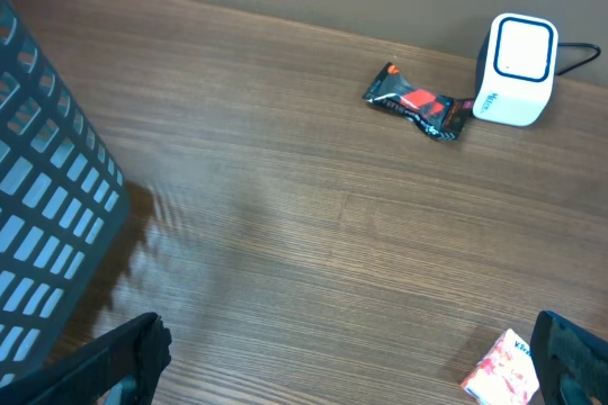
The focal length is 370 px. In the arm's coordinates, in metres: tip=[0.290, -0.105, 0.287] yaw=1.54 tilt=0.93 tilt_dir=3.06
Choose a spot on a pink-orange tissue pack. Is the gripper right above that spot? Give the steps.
Pink-orange tissue pack: at (502, 383)
Spot straight below the gripper: (325, 374)
Offset right in the image ~ 0.164 m
Offset up in the image ~ -0.006 m
Image right, in the arm's axes = (cos(yaw), sin(yaw)) = (cos(1.54), sin(1.54)) = (0.031, 1.000)
Image up, in the arm's axes = (-sin(yaw), cos(yaw)) = (-1.000, 0.031)
Move = offset right * image right + offset up * image up = 0.164 * (0.031, 1.000) + (-0.006) * (-1.000, 0.031) = (0.011, 0.164) m
Goal = tip + move = (0.290, -0.105) + (0.011, 0.164) = (0.301, 0.059) m
Distance to move = sqrt(0.011**2 + 0.164**2) = 0.164 m
Lined up (within 0.02 m)? 0.164 >= 0.02, so no
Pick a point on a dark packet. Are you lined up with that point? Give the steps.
Dark packet: at (440, 113)
Spot straight below the gripper: (325, 374)
Offset right in the image ~ 0.142 m
Offset up in the image ~ 0.326 m
Image right, in the arm's axes = (cos(yaw), sin(yaw)) = (cos(1.54), sin(1.54)) = (0.031, 1.000)
Image up, in the arm's axes = (-sin(yaw), cos(yaw)) = (-1.000, 0.031)
Move = offset right * image right + offset up * image up = 0.142 * (0.031, 1.000) + 0.326 * (-1.000, 0.031) = (-0.322, 0.152) m
Goal = tip + move = (0.290, -0.105) + (-0.322, 0.152) = (-0.032, 0.047) m
Distance to move = sqrt((-0.322)**2 + 0.152**2) = 0.356 m
Lined up (within 0.02 m)? 0.356 >= 0.02, so no
